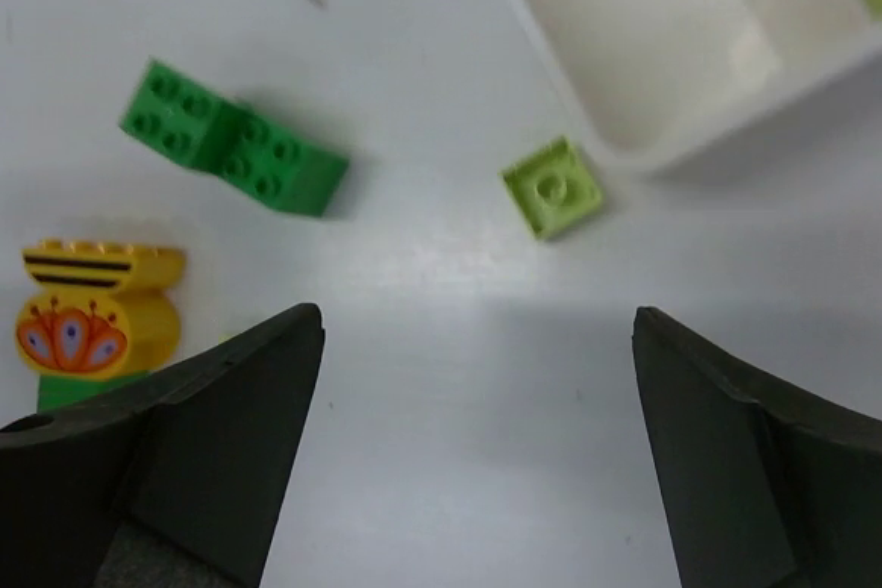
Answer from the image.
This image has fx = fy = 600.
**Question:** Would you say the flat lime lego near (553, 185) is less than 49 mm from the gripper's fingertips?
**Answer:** No

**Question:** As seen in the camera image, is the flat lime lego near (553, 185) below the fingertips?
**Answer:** No

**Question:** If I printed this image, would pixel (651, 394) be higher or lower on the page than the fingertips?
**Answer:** Lower

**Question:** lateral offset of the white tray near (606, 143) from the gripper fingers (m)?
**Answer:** 0.051 m to the right

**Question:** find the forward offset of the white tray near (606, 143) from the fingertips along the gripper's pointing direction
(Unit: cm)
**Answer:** 11.4 cm

